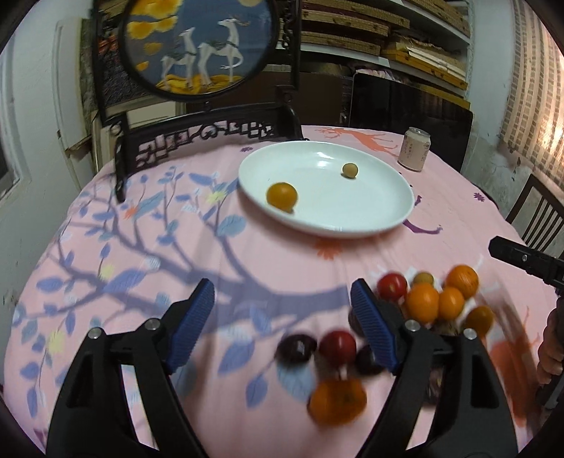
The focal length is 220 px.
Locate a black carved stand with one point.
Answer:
(196, 42)

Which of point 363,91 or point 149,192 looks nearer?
point 149,192

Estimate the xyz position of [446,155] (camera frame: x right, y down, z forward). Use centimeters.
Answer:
(111.7, -49.1, 112.2)

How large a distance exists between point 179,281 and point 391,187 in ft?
1.060

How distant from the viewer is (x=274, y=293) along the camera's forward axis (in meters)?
0.191

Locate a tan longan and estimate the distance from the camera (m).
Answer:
[349, 170], 0.336 m

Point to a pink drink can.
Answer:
[413,149]

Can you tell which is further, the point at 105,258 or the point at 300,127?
the point at 300,127

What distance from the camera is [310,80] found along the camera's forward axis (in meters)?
0.924

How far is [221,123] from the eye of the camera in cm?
39.1

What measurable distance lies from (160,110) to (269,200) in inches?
41.89

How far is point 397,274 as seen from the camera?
178 millimetres

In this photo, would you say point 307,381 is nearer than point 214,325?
Yes

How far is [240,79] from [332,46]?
0.885 meters

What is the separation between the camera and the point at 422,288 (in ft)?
0.521

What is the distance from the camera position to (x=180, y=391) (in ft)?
0.380

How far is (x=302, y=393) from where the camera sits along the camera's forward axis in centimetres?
12.7

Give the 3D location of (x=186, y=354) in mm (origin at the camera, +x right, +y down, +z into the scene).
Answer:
(-38, 51, 73)

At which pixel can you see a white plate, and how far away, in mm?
(371, 217), 272 mm

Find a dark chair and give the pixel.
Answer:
(538,214)

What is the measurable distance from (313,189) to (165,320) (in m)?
0.274

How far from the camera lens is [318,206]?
0.934 feet
